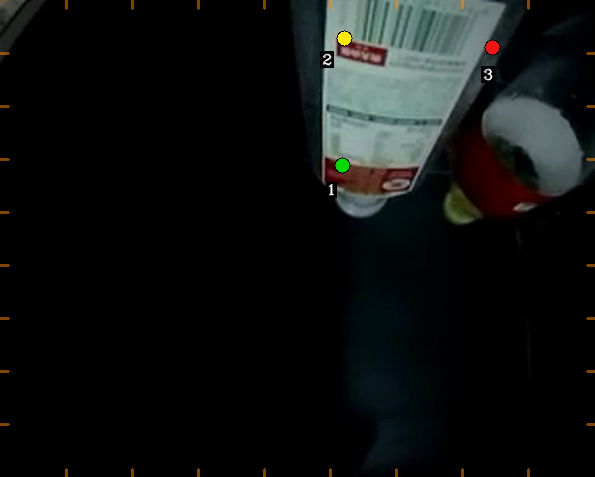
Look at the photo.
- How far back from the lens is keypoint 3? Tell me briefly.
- The depth is 6.7cm.
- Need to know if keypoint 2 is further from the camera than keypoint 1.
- No
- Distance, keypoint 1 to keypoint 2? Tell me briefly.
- 5.5cm or so.
